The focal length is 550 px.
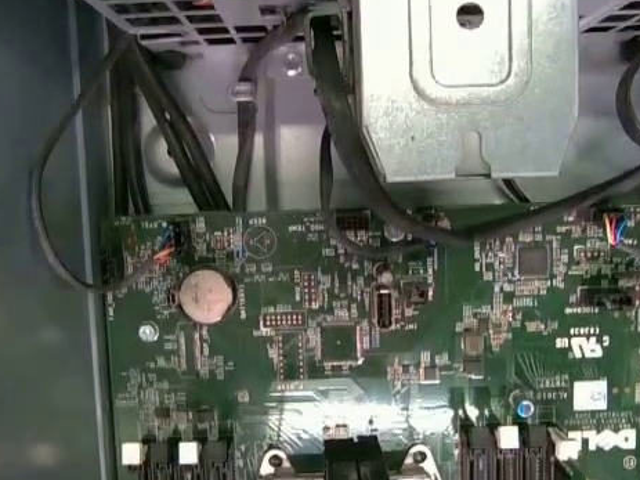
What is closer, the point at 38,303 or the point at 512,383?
the point at 38,303

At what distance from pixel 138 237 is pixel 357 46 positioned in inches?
4.70

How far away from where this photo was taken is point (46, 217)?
0.563 ft

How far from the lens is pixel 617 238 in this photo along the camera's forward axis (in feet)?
0.61

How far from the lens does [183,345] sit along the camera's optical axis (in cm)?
21.0

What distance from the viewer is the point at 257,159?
21.8 cm

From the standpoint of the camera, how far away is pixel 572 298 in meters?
0.21

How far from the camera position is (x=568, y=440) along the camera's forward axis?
0.19 metres

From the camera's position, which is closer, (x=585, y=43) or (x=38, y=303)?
(x=38, y=303)

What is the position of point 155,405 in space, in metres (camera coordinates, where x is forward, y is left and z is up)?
(0.213, 0.064, -0.064)

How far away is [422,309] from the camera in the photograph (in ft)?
0.68

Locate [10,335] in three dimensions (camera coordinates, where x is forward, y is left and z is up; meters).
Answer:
(0.151, 0.086, -0.026)

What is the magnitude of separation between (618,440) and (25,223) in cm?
22.5

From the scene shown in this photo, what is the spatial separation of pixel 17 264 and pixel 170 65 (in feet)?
0.33

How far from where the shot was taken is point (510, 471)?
8.24 inches

